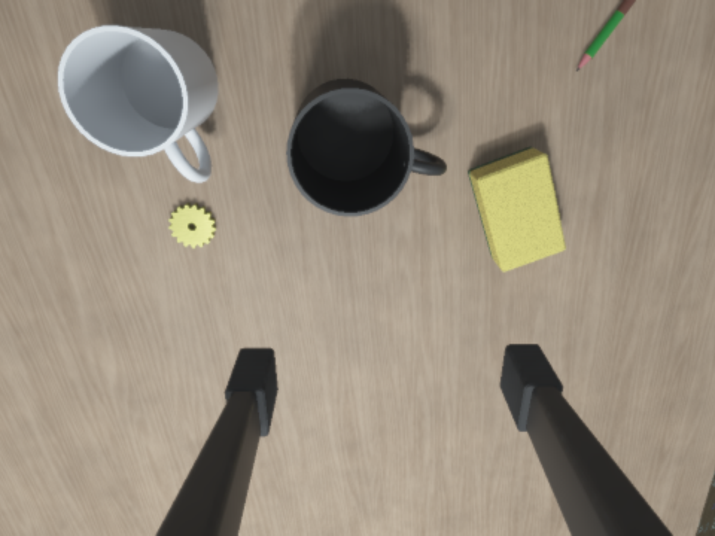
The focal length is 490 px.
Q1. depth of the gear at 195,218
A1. ~18.1 inches

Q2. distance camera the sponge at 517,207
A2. ~17.5 inches

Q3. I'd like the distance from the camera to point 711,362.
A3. ~22.8 inches

